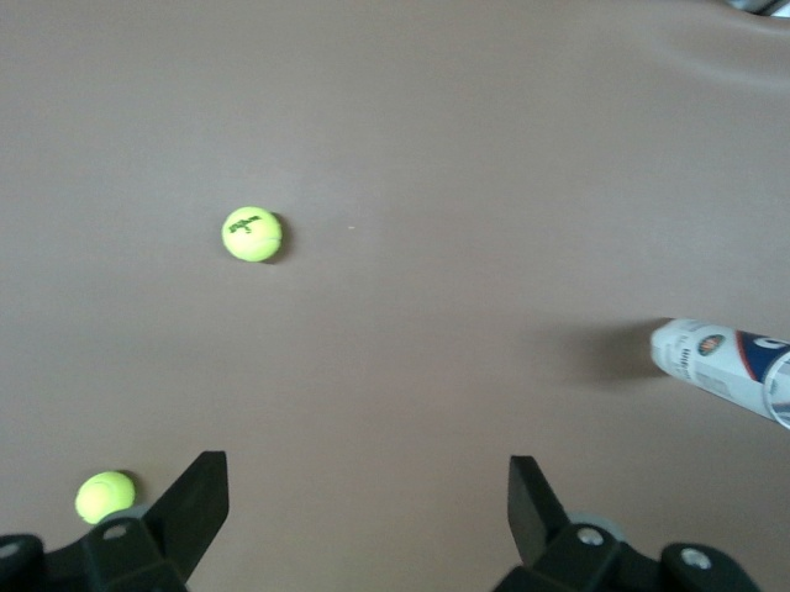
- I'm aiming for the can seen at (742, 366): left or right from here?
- right
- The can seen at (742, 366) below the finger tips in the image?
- no
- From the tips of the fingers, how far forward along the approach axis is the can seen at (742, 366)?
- 11 inches
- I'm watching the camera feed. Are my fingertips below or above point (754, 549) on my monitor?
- above
